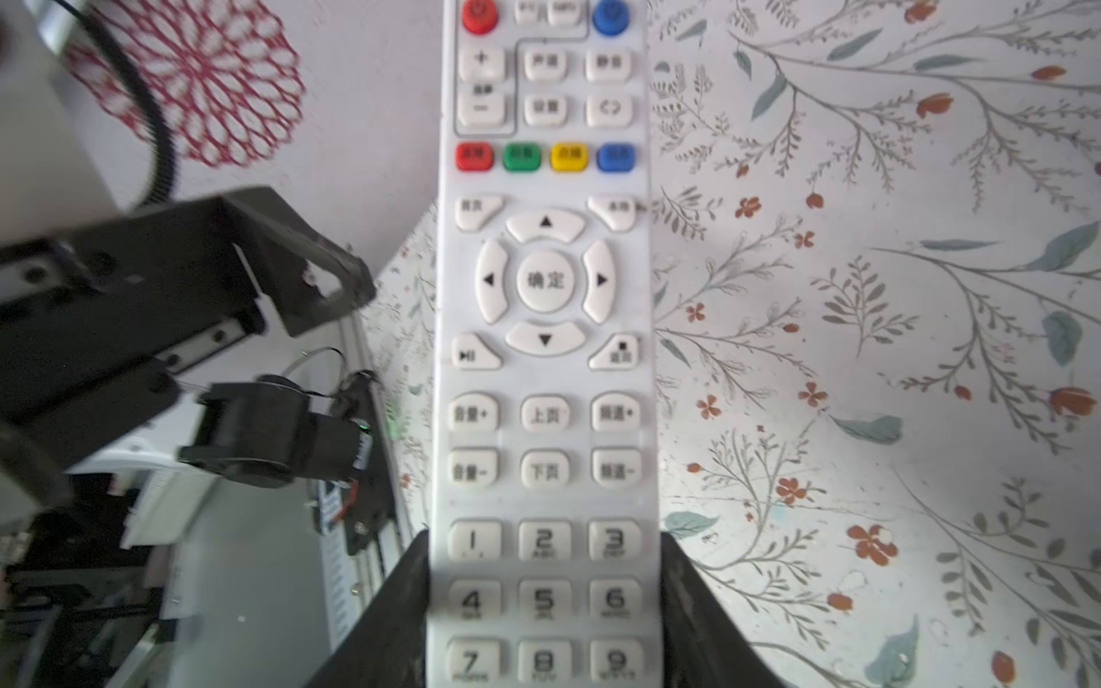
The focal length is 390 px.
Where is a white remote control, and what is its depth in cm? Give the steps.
Position in the image: (545, 557)
Edge pixels: (436, 344), (652, 344)
Size in pixels = 652 − 436 = 216 px
Actual size ≈ 4.6 cm
Depth = focal length × actual size / size in pixels = 390 × 4.6 / 216 = 8.3 cm
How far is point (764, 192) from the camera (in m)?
0.268
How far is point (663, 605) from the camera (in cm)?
8.3
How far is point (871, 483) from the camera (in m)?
0.185
